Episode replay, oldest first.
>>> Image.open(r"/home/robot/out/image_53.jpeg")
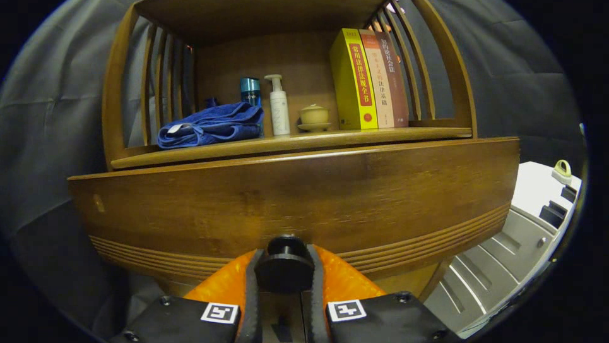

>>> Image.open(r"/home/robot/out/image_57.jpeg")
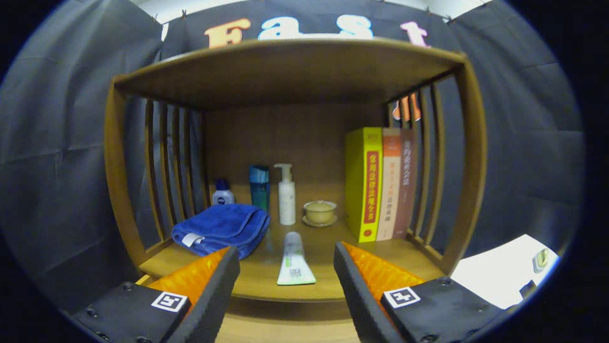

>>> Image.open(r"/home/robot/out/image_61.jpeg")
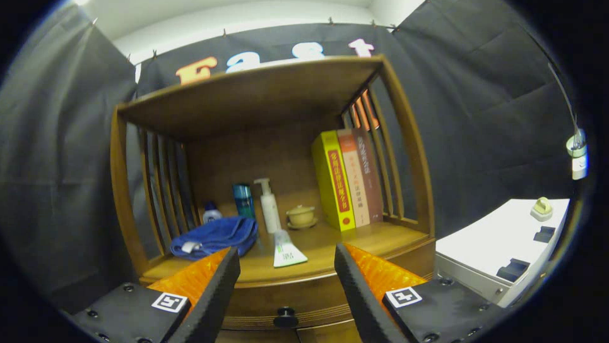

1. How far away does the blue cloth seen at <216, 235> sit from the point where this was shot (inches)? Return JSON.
{"result_in": 15.9}
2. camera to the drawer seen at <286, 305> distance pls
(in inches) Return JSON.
{"result_in": 10.8}
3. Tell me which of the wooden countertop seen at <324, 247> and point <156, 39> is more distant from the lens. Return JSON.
{"result": "point <156, 39>"}
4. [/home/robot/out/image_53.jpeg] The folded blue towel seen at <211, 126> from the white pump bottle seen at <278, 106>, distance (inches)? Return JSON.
{"result_in": 9.5}
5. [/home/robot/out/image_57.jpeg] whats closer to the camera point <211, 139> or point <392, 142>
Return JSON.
{"result": "point <392, 142>"}
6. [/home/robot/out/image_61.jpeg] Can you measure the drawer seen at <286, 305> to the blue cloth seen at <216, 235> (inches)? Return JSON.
{"result_in": 9.1}
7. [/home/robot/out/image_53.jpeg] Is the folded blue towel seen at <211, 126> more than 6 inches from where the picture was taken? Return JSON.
{"result": true}
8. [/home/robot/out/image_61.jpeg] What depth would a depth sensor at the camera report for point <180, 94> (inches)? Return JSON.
{"result_in": 12.9}
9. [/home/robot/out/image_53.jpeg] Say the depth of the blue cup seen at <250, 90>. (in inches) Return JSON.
{"result_in": 18.8}
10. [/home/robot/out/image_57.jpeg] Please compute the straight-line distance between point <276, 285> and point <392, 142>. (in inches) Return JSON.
{"result_in": 16.2}
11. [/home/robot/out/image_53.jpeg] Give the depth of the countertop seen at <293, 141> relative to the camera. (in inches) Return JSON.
{"result_in": 8.9}
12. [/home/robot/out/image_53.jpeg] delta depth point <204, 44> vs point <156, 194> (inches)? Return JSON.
{"result_in": 13.3}
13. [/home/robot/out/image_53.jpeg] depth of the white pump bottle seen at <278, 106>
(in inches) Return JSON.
{"result_in": 19.8}
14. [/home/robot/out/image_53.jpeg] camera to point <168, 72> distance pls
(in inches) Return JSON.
{"result_in": 14.7}
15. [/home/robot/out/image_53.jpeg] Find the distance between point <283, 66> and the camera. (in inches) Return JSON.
{"result_in": 20.7}
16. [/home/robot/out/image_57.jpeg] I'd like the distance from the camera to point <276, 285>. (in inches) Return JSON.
{"result_in": 12.4}
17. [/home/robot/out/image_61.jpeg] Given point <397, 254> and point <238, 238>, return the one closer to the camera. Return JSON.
{"result": "point <397, 254>"}
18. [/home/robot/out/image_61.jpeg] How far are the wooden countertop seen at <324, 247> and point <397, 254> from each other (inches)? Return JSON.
{"result_in": 6.2}
